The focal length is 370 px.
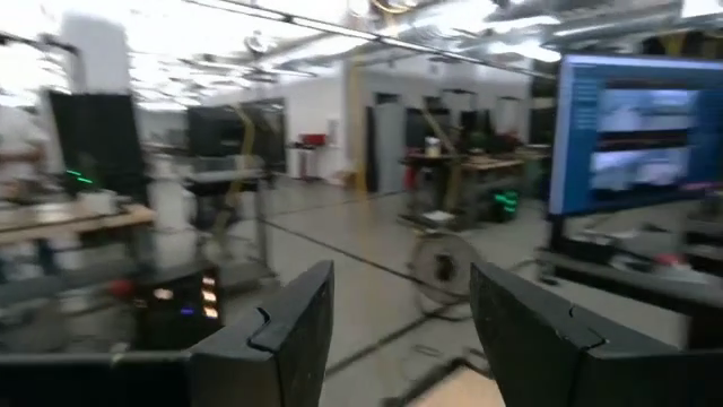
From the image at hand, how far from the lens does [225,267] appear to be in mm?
3239

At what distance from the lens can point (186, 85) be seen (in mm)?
4659

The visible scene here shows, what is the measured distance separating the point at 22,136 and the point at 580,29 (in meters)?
5.794

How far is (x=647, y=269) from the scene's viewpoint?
0.926 m

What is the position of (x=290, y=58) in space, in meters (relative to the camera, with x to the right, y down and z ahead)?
(-1.205, -2.434, 5.964)

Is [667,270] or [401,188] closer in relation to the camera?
[667,270]

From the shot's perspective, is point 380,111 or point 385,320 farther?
point 380,111

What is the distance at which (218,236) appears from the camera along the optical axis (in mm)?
3506

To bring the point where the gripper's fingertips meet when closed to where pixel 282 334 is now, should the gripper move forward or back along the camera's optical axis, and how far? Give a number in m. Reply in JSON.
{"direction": "back", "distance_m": 0.046}

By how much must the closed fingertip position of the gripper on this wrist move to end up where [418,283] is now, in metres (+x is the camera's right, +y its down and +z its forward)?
(0.400, 0.559, 2.670)

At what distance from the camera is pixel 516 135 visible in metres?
5.886

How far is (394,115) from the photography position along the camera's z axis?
6.086 m

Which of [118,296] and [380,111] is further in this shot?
[380,111]

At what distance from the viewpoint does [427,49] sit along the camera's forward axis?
5.560m

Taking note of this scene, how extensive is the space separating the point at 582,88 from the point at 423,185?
449.0 centimetres

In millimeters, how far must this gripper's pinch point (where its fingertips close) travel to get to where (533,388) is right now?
48

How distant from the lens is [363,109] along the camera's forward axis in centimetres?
620.3

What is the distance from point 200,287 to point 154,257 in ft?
1.235

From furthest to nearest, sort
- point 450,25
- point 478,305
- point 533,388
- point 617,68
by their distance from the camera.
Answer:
point 450,25
point 617,68
point 478,305
point 533,388

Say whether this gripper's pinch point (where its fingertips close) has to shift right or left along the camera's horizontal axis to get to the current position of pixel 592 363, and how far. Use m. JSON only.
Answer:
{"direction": "right", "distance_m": 0.025}

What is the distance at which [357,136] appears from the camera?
6351 mm

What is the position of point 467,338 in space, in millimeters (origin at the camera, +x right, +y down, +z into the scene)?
(666, 853, 2363)

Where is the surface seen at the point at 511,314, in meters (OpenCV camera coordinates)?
(0.032, 0.023, 0.079)

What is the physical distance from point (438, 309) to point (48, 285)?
2432mm

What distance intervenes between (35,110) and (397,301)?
2744mm

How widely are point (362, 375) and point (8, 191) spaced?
2265mm

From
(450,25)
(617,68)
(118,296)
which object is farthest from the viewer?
(450,25)
